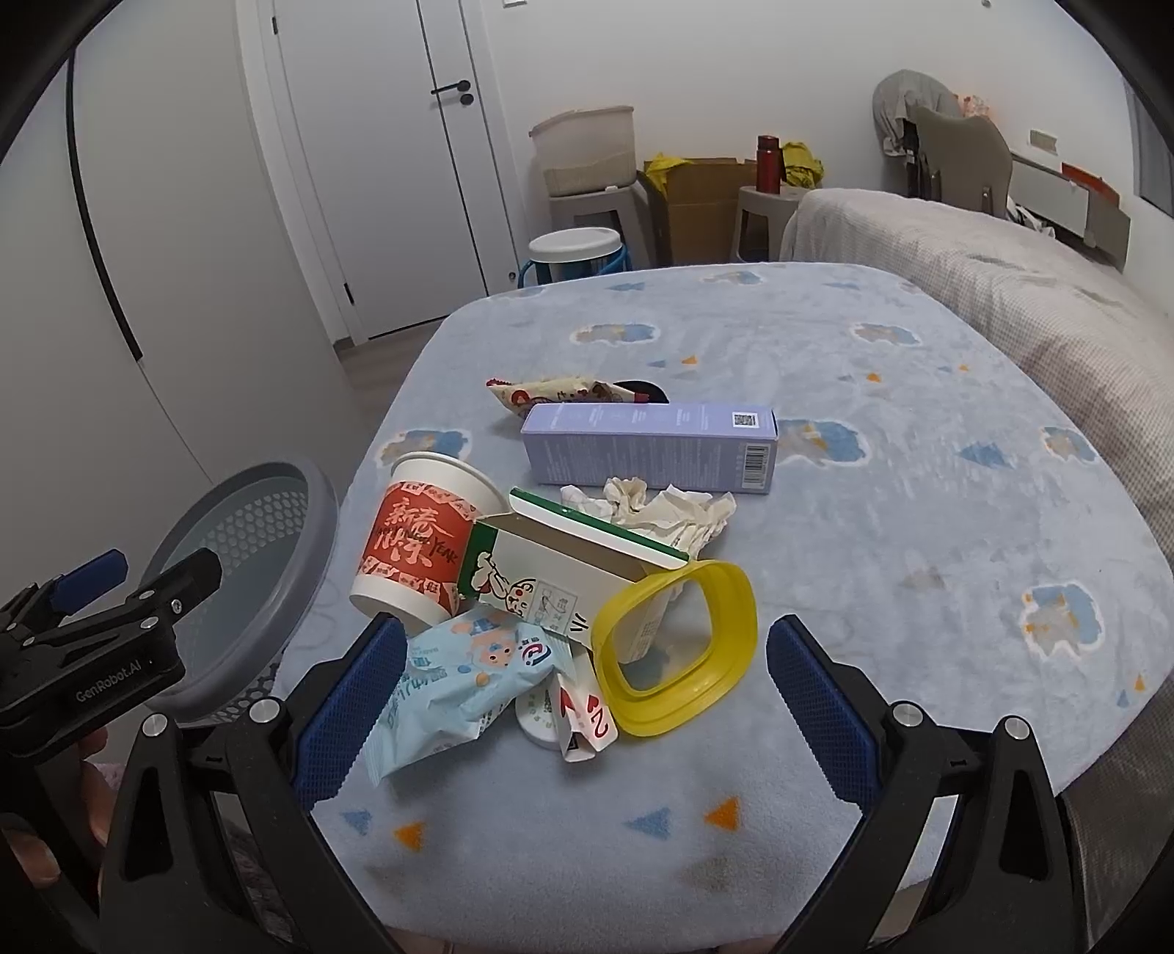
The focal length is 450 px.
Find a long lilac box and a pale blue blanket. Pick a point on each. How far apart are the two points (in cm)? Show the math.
Long lilac box: at (715, 448), depth: about 24.8 cm
Pale blue blanket: at (939, 525), depth: about 21.9 cm
Gap in the image plane: about 15.4 cm
Depth gap = 24.8 - 21.9 = 2.9 cm
Straight-line distance = sqrt(gap in the image plane^2 + depth gap^2) = sqrt(15.4^2 + 2.9^2) = 15.7 cm
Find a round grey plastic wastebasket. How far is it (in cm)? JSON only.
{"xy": [271, 521], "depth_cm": 39.7}
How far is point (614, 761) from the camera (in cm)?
16.8
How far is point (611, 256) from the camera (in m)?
1.112
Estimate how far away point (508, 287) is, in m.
1.787
